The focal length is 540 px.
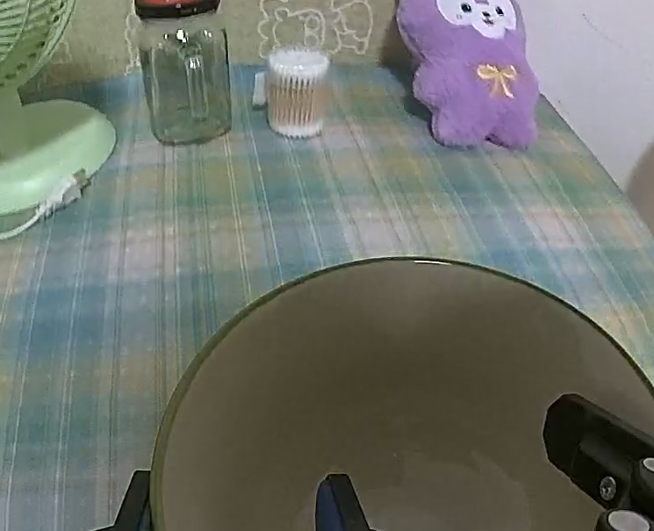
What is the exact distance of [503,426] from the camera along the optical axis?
5.72 inches

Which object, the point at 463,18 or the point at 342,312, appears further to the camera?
the point at 463,18

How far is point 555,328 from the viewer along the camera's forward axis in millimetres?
139

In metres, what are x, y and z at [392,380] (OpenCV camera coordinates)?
(0.019, 0.032, 0.148)

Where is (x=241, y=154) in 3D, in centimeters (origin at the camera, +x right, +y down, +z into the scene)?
(-7.4, -10.0, 47.3)

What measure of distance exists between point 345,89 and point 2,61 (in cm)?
36.1

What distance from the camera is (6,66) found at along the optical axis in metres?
0.308

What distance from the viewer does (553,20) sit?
587mm

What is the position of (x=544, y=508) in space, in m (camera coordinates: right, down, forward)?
(0.065, 0.066, 0.135)

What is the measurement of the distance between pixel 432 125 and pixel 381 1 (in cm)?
16.2

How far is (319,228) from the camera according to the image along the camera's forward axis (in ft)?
1.353

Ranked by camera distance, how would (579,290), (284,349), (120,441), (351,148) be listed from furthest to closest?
(351,148), (579,290), (120,441), (284,349)

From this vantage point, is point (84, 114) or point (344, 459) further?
point (84, 114)

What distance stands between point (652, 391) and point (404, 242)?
29.4 centimetres

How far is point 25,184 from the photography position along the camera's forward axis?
1.329 feet

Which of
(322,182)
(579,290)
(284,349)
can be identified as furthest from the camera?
(322,182)

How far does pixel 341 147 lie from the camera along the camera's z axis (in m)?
0.493

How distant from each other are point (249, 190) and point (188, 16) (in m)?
0.154

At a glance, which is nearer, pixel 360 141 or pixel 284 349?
pixel 284 349

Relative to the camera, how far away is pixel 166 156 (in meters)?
0.466

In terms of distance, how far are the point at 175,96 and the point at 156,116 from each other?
0.034 meters

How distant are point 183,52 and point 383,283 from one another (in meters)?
0.342

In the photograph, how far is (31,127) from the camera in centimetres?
45.6
